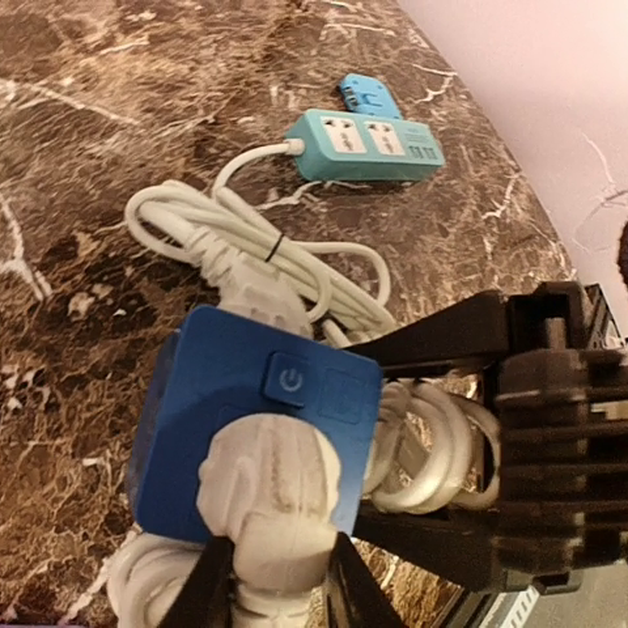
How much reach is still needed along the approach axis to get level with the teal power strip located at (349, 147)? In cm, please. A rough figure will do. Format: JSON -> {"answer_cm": 28}
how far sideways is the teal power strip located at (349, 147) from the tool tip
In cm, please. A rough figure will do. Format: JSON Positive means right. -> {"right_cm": 6}
